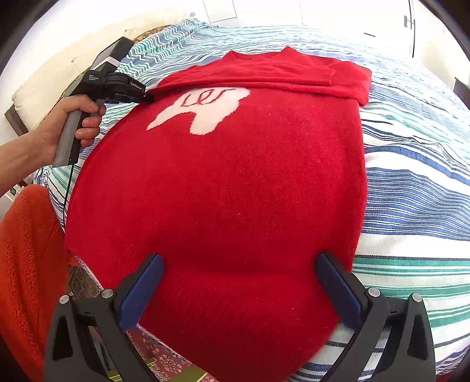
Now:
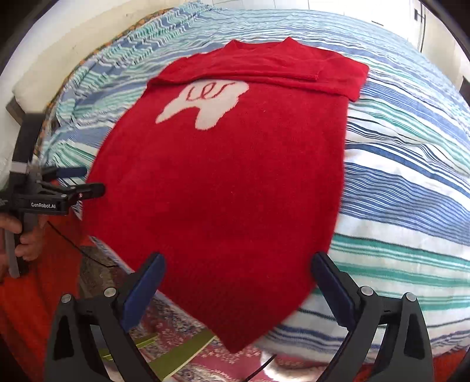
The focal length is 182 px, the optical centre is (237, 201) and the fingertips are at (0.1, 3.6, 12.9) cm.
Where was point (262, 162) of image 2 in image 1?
[271, 169]
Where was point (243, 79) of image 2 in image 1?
[243, 85]
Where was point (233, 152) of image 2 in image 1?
[235, 159]
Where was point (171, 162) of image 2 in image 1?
[161, 171]
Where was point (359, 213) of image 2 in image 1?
[385, 229]
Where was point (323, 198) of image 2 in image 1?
[345, 208]
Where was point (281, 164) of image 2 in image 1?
[292, 170]
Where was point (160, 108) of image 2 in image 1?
[152, 116]
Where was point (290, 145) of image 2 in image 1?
[300, 149]
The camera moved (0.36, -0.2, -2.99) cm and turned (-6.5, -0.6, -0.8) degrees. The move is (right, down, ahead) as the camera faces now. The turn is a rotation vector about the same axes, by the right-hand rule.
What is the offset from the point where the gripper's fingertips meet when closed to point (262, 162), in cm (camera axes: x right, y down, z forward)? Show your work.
Same point in image 1: (271, 169)
Lens distortion: small
Without the rotation = (271, 169) rotated by (6.5, 0.6, 0.8) degrees = (275, 148)
Parallax in y = 148 − 162 = -14 px
Pixels from centre = 148 − 201 = -53 px
Depth = (focal length × move down − pixels from centre × move ahead) / parallax = (182 × (-0.2) − (-53) × (-2.99)) / (-14) = (-36.4 − 158.47) / (-14) = -194.87 / (-14) = 13.9 cm
Right of the camera ≈ 2.0 cm
Down from the camera ≈ -3.1 cm
Offset = (right, down, depth) − fingertips = (2.0, -3.1, 13.9) − (0.1, 3.6, 12.9) = (1.9, -6.7, 1.0) cm
Between the fingers? no
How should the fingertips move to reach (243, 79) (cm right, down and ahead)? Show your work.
Same point in image 1: (243, 85)
Lens distortion: too large to triangulate
Estimated depth ≈ 21.2 cm
Right of the camera ≈ 0.9 cm
Down from the camera ≈ -17.2 cm
Offset = (right, down, depth) − fingertips = (0.9, -17.2, 21.2) − (0.1, 3.6, 12.9) = (0.8, -20.8, 8.3) cm
Between the fingers? no
